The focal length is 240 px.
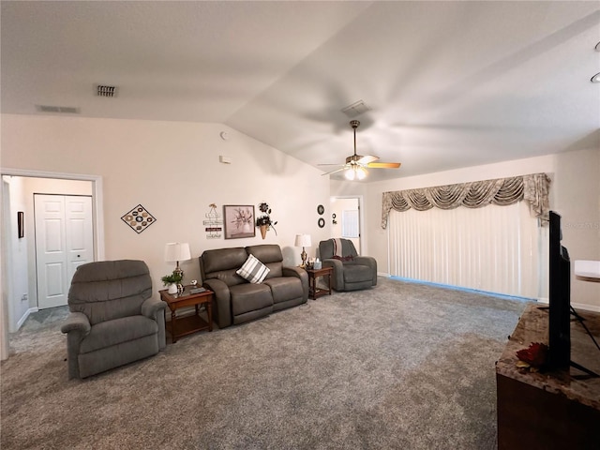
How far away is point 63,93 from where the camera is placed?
2.47 m

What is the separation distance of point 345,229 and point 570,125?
5.62 metres

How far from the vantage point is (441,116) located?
3.09m

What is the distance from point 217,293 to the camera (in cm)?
319

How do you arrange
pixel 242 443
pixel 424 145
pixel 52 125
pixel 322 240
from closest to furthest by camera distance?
1. pixel 242 443
2. pixel 52 125
3. pixel 424 145
4. pixel 322 240

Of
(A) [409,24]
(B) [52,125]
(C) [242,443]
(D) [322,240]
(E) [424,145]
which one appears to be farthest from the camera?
(D) [322,240]

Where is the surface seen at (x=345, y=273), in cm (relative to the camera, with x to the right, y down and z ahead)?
(88, 93, 471)

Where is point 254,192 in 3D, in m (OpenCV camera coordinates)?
(-0.85, -0.61, 4.59)

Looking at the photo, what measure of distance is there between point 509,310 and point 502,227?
1.44 m

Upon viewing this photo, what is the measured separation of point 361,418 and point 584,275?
185cm

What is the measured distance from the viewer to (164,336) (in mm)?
2668

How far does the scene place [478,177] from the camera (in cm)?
450

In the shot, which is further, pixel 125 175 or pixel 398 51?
pixel 125 175

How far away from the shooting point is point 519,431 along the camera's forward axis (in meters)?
1.12

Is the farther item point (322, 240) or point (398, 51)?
point (322, 240)

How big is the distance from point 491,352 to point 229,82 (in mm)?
3985

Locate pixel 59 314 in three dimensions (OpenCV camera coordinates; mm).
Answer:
(-3786, 1409, 3848)

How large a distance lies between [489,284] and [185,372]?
500 centimetres

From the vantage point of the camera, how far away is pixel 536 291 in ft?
13.0

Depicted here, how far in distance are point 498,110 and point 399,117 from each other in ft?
3.46

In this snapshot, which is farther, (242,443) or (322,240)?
(322,240)

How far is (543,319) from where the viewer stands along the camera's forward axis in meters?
1.74

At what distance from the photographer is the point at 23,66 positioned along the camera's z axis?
2.00 m
